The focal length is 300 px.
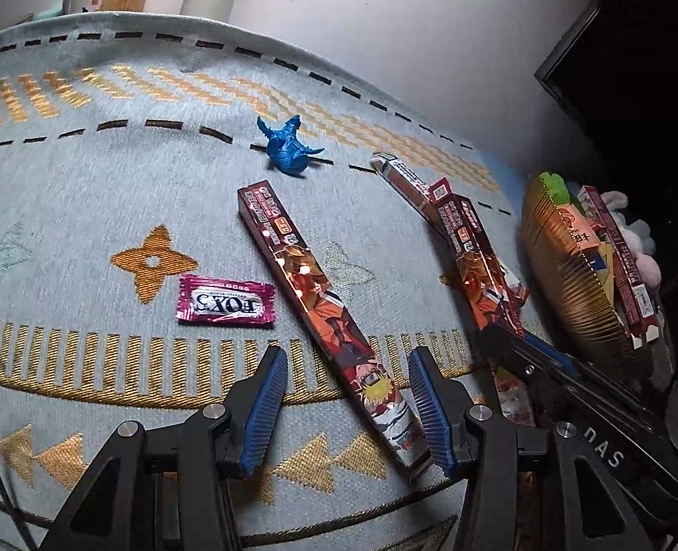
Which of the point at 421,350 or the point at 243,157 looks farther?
the point at 243,157

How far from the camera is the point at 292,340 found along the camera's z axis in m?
0.137

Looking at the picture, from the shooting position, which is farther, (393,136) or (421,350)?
(393,136)

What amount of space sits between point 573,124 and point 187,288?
635 mm

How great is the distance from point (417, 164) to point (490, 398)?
226 mm

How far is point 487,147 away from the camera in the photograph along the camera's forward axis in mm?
424

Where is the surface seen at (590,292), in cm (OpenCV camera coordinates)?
(18.2, 1.2, 16.3)

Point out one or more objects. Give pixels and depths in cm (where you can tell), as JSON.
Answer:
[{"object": "desk", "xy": [77, 193]}, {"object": "long anime-print box", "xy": [328, 312], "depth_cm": 13.3}]

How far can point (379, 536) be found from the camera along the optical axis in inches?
3.83

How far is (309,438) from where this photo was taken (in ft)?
0.378

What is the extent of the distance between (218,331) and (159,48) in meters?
0.248

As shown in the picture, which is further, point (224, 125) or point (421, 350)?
point (224, 125)

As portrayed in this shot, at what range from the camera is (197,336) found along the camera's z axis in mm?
119

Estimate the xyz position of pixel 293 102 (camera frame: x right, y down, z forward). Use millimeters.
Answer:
(-43, -161, 248)

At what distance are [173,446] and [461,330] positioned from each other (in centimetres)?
17.4

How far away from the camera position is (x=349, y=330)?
0.132m

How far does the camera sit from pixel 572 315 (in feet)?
0.624

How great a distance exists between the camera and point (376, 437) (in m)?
0.126
